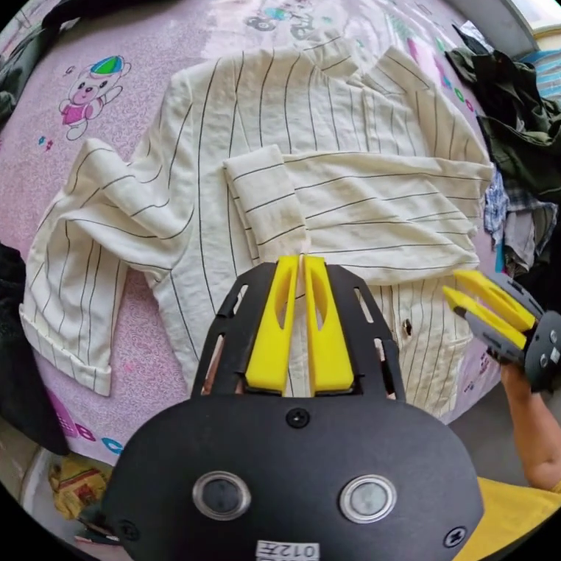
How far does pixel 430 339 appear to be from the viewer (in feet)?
0.877

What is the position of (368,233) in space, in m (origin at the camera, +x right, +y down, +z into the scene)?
(0.094, -0.049, 0.205)

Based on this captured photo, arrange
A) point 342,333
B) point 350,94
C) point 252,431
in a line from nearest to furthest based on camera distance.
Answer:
point 252,431 → point 342,333 → point 350,94

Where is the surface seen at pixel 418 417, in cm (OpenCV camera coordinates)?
(4.0, 4.2, 4.5)

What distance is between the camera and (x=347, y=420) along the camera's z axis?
48mm

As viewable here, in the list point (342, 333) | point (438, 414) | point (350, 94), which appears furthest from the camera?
point (438, 414)

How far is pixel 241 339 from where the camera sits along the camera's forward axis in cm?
7.7

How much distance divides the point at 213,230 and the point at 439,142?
0.318 meters

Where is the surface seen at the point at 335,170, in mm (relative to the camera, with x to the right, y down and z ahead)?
(56, -113, 189)

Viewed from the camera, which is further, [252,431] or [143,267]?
[143,267]

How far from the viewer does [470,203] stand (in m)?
0.203

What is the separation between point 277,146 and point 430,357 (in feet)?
1.225

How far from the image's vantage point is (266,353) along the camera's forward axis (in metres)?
0.073

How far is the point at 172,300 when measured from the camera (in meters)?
0.167

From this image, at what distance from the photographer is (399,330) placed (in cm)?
23.4

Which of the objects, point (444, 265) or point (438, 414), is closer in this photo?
point (444, 265)

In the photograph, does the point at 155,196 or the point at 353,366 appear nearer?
the point at 353,366

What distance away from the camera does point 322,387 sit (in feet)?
0.207

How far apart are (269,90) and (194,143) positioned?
95 mm

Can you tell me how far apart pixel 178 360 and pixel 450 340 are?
1.306ft

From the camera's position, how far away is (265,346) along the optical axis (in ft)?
0.246

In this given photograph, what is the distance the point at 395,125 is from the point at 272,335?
289 millimetres

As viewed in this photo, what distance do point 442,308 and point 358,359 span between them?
297 millimetres
